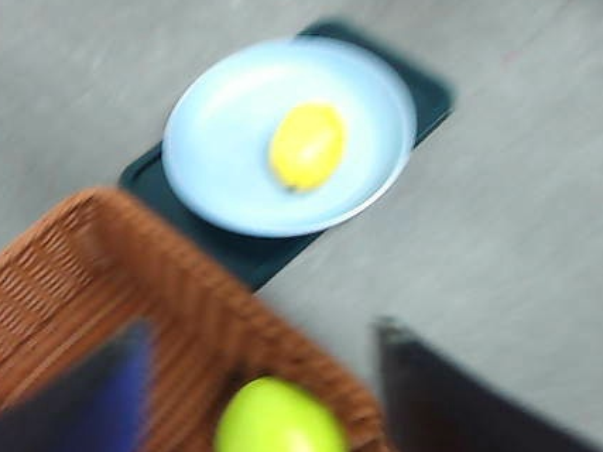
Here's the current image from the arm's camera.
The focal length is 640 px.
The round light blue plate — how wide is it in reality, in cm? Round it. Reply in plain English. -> In reality, the round light blue plate is 21 centimeters wide.
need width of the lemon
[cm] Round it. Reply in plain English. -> Measured across, the lemon comes to 5 centimeters.
